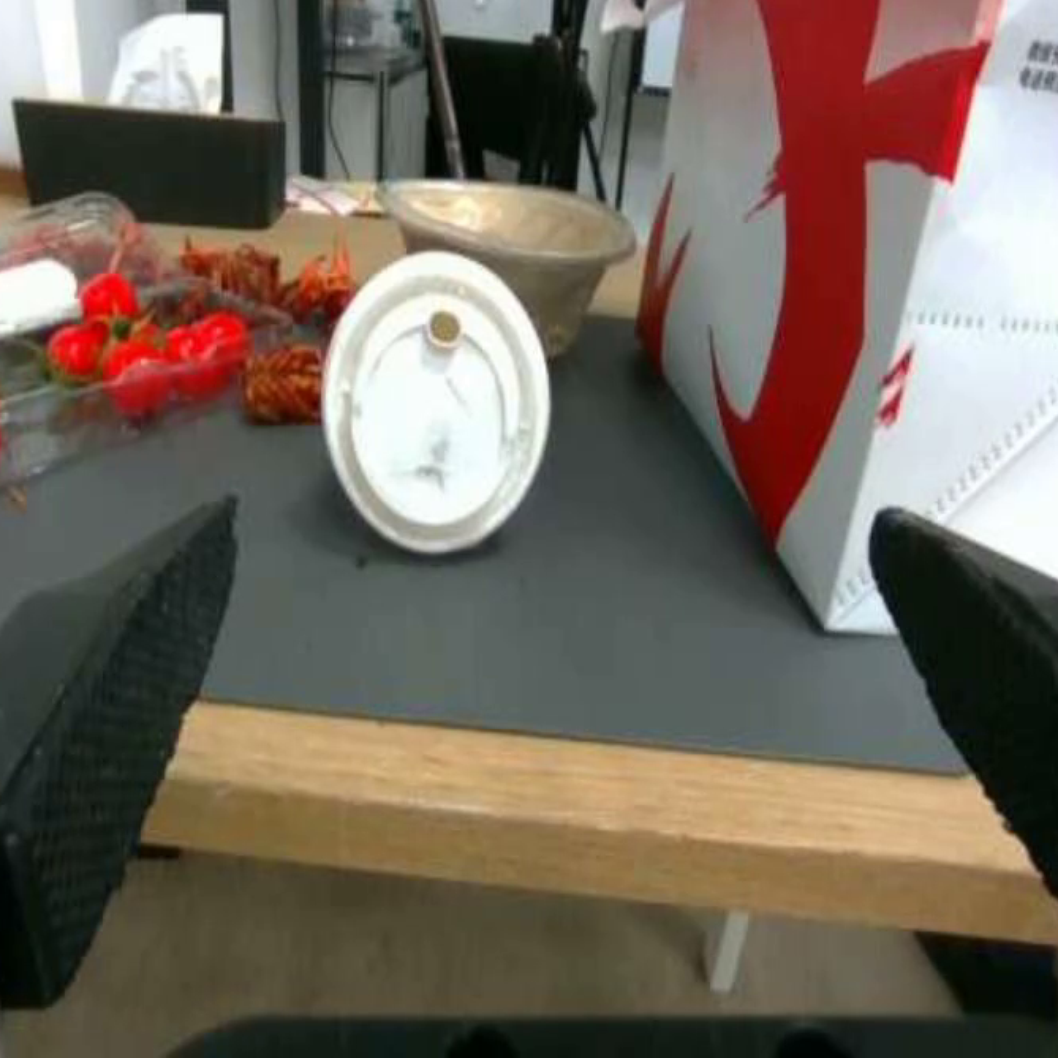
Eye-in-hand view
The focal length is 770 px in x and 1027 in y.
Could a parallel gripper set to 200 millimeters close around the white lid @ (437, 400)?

yes

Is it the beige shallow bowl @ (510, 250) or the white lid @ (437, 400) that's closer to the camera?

the white lid

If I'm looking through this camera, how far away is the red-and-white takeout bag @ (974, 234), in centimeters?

25.0 centimeters

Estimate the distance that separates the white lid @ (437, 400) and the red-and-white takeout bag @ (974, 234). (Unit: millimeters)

191 millimeters

